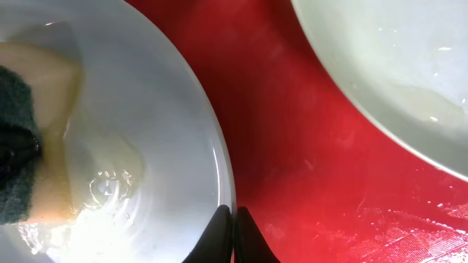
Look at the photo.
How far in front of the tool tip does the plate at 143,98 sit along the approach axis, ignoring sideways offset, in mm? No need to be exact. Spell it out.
Thirty-nine millimetres.
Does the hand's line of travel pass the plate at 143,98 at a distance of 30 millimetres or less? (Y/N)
N.
